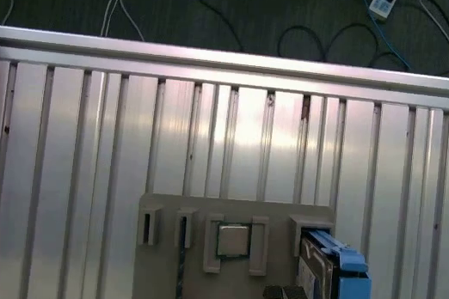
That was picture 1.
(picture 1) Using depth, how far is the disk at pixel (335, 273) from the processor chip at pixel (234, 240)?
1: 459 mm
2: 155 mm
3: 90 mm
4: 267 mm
2

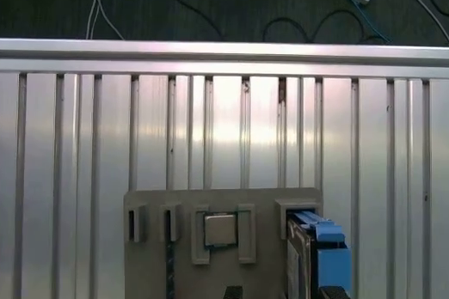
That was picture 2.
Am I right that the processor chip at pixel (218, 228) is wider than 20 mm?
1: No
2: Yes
2

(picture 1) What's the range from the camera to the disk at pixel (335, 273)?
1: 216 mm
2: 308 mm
1

